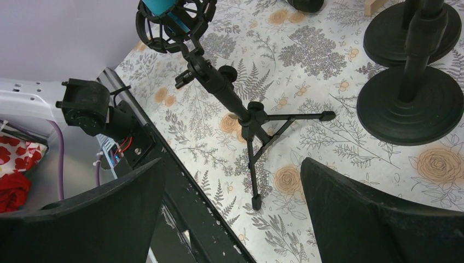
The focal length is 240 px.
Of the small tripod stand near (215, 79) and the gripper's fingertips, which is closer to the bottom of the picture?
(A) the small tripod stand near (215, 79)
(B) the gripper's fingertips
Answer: B
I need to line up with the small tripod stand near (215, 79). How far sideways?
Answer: 1.7cm to the left
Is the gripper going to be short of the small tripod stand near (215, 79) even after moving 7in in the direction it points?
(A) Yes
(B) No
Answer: B
